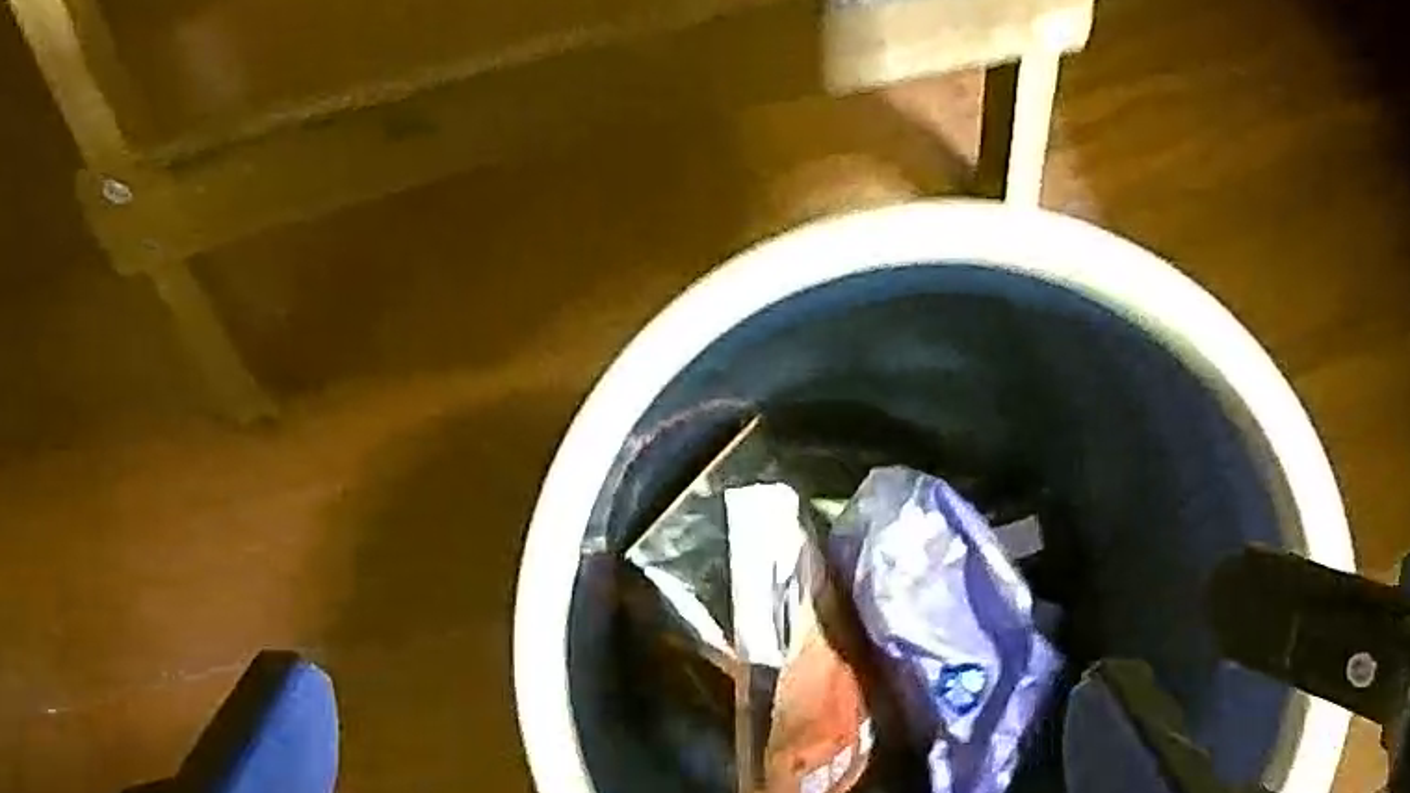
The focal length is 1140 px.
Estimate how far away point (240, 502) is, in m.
0.517
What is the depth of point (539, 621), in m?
0.280
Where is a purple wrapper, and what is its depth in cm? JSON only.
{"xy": [944, 608], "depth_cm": 39.9}
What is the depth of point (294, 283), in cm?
54.1
